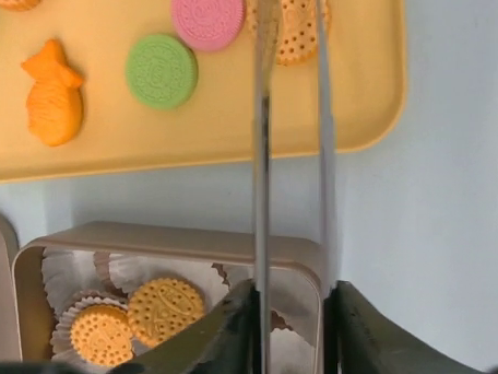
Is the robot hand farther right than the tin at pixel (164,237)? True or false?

true

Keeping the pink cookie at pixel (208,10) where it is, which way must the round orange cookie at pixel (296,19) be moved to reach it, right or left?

left

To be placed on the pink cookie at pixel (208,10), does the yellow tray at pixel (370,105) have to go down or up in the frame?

up

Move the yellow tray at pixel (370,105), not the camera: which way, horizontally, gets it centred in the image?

left

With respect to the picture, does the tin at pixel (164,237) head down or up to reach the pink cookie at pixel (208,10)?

up

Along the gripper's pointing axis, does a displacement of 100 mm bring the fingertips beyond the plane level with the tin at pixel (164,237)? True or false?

true

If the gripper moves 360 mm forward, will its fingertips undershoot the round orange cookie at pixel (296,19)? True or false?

false

